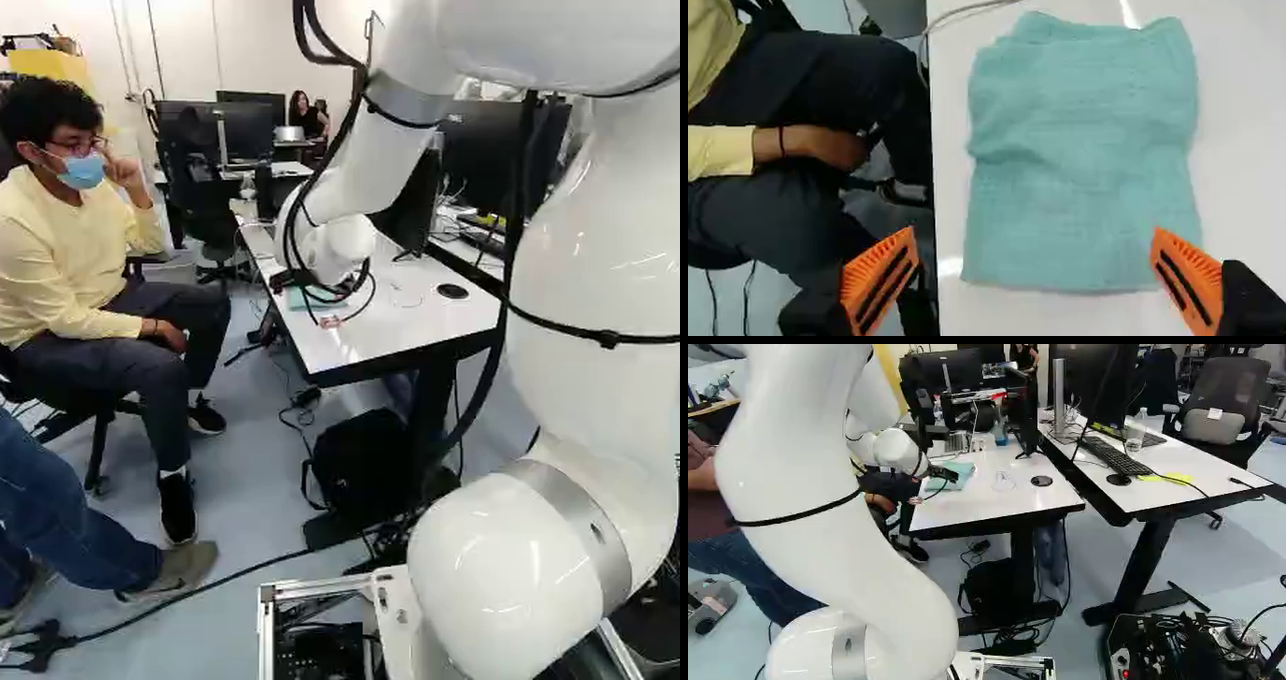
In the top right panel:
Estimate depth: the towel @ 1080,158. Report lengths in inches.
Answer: 8.3 in.
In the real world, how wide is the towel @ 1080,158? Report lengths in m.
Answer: 0.163 m.
